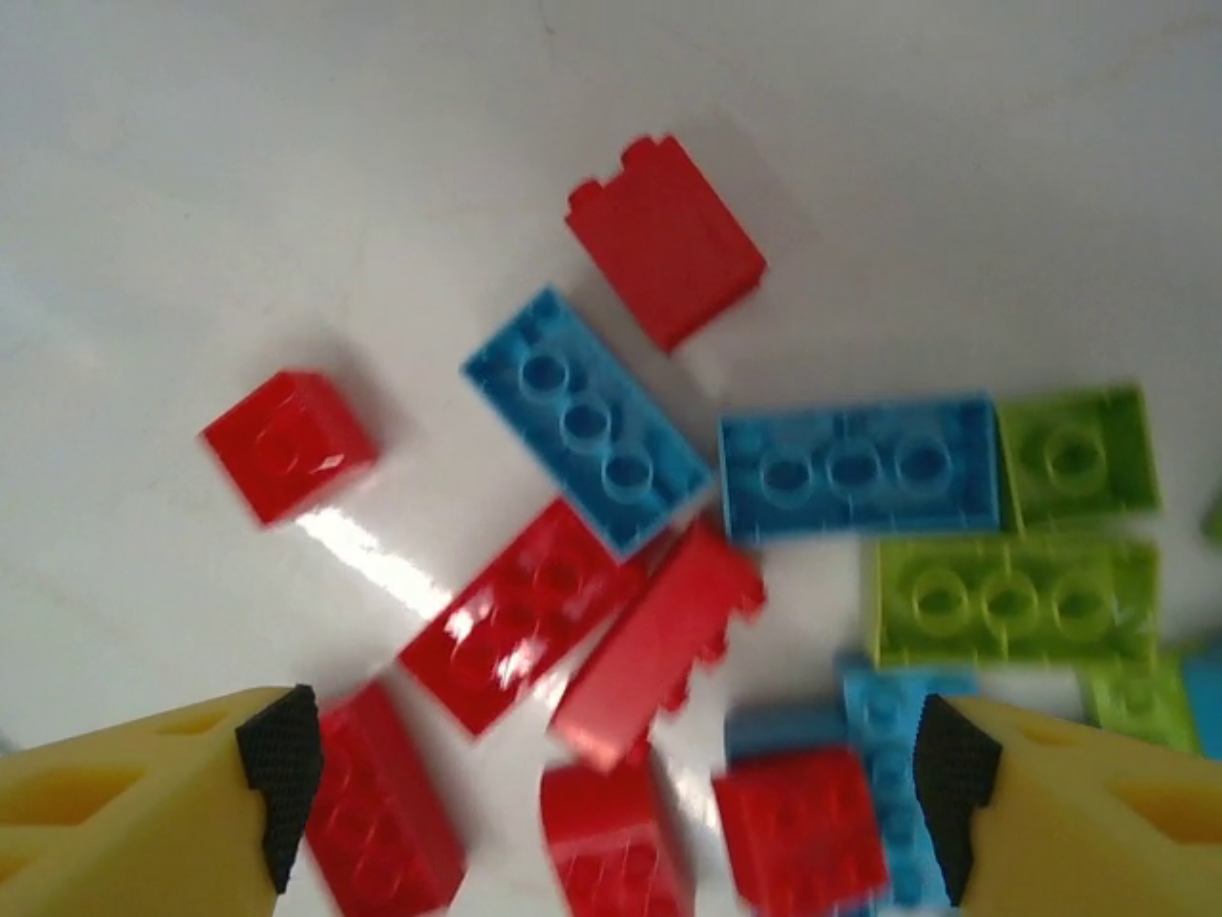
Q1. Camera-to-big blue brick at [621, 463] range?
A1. 0.188 m

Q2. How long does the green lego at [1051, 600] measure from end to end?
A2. 0.062 m

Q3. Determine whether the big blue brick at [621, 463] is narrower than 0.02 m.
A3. No

